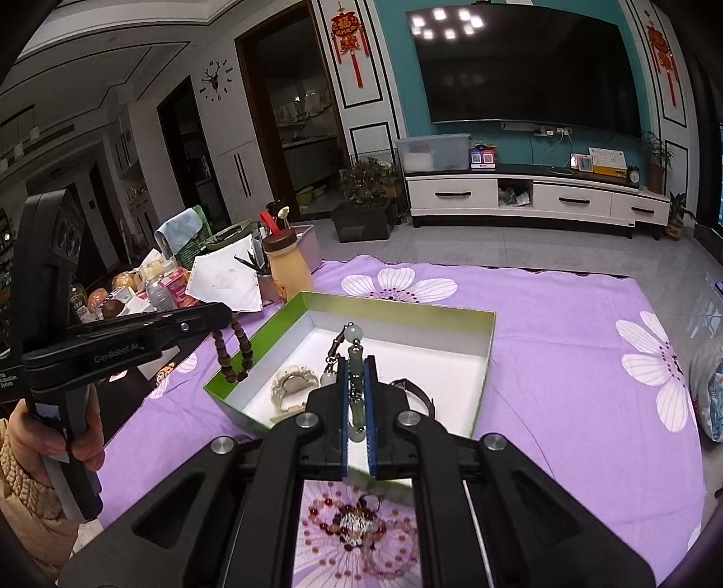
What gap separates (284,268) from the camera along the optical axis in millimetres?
467

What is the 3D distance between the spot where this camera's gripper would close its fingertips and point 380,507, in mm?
172

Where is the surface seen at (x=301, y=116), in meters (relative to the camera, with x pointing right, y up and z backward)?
(-0.858, 2.702, -3.563)

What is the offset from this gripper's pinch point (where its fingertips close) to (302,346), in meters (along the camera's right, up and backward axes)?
(-0.085, -0.043, -0.284)

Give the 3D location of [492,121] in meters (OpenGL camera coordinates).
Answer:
(0.922, 1.180, -1.469)

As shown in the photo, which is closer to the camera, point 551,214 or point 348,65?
point 551,214

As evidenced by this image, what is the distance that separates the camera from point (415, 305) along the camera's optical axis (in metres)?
0.324

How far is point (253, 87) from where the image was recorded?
1.994m

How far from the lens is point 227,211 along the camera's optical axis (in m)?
2.955

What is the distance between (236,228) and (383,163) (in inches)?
60.96

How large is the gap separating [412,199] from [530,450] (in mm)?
1771

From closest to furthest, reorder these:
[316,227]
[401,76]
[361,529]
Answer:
1. [361,529]
2. [401,76]
3. [316,227]

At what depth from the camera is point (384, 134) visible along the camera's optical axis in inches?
72.91

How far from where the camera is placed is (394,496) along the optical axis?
185 mm

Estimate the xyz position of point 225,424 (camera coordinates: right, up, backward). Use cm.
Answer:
(-17.3, -17.1, -30.7)

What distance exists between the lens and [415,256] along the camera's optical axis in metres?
1.566

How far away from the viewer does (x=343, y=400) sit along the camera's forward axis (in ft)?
0.296

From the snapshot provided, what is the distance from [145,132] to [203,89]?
1.092 metres

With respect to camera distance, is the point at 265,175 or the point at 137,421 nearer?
the point at 137,421

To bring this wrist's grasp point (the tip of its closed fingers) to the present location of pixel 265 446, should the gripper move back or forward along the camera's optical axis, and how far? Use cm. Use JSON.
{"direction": "back", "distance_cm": 6.7}

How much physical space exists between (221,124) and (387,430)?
321.7 centimetres

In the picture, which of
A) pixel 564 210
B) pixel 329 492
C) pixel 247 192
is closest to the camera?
pixel 329 492

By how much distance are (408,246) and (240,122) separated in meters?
2.112

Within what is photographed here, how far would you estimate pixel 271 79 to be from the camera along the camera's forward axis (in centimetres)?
316.9

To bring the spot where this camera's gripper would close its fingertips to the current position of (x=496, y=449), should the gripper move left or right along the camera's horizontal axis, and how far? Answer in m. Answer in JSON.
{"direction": "right", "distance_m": 0.035}

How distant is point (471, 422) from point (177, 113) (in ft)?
15.049

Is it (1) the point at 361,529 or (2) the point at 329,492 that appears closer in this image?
(1) the point at 361,529
